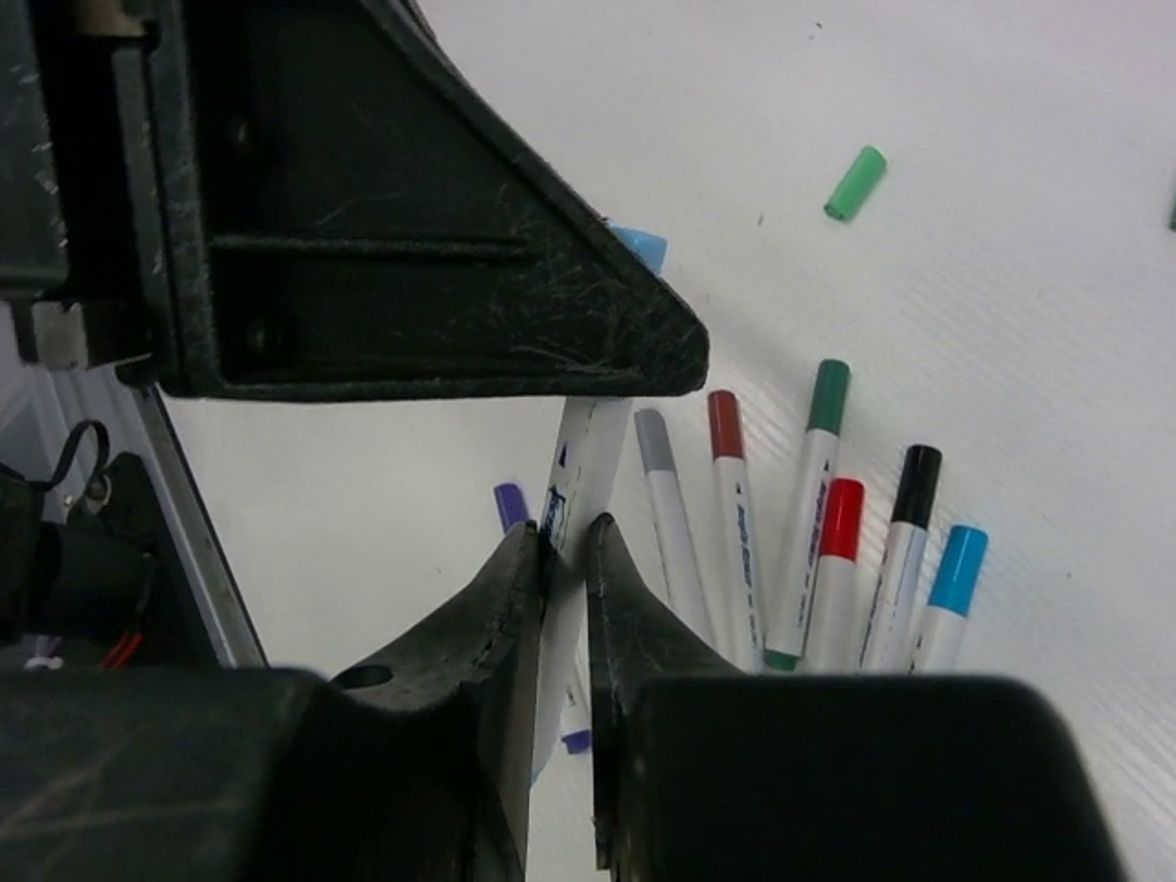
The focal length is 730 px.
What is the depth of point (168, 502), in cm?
44.9
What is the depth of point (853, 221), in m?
0.307
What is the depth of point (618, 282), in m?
0.120
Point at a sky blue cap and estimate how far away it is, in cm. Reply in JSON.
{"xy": [965, 550], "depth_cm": 24.8}
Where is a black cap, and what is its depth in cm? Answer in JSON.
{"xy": [921, 469], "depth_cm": 26.3}
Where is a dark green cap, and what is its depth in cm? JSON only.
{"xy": [831, 386], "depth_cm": 28.4}
